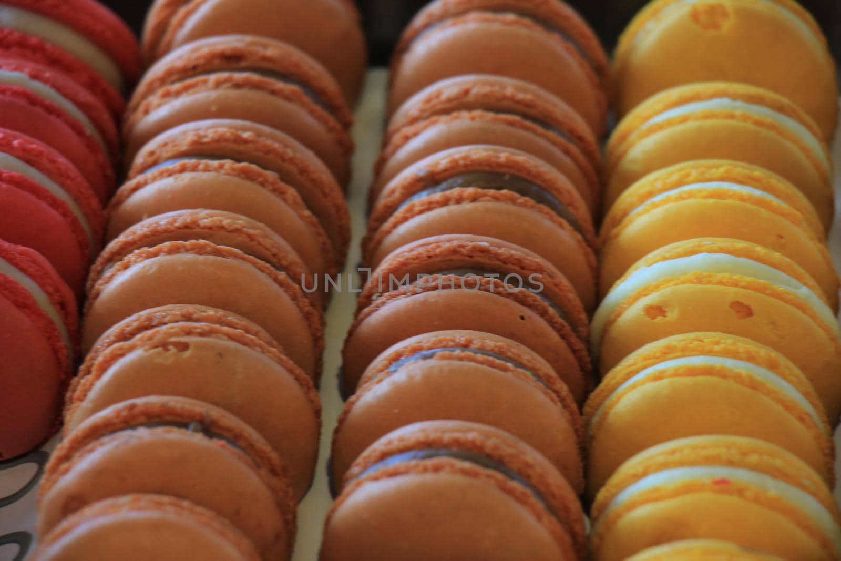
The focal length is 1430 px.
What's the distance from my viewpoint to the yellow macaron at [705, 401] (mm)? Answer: 254mm.
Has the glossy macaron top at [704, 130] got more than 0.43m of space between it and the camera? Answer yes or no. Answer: No.
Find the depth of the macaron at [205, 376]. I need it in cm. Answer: 25.4cm.
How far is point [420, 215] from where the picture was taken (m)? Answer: 0.287m.
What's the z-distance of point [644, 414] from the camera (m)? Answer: 0.259m.
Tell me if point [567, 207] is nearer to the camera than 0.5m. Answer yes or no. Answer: Yes.
